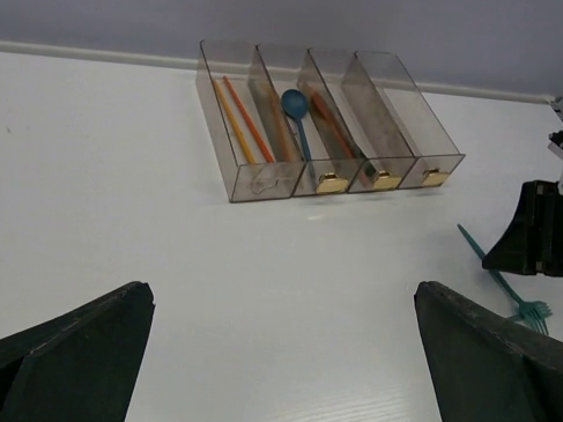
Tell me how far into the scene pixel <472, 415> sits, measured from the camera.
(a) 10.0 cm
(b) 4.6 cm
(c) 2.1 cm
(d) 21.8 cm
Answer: a
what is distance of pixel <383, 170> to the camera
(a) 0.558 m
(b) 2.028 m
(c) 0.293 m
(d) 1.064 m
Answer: a
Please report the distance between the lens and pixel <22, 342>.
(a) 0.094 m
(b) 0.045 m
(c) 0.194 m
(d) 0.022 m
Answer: a
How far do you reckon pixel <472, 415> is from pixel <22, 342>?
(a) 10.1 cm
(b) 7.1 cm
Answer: a
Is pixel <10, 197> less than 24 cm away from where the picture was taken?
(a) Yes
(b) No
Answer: b
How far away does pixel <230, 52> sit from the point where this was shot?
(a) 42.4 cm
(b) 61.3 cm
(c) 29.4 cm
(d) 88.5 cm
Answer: b
